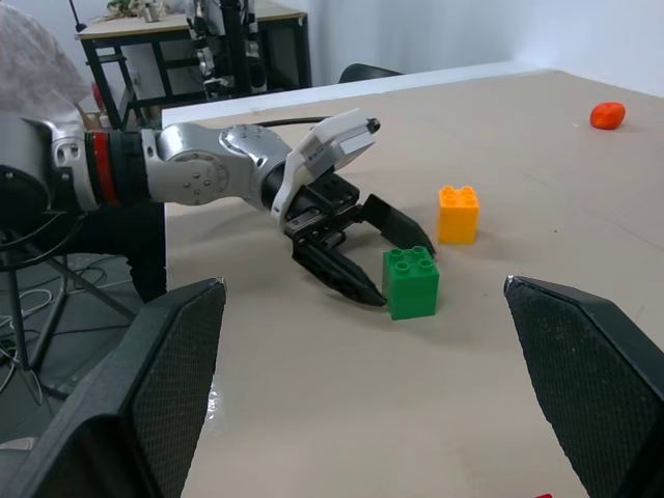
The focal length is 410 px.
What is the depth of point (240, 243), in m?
0.367
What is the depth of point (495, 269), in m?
0.322
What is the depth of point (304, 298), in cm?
30.3
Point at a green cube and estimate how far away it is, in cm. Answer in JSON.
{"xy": [411, 277], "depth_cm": 25.8}
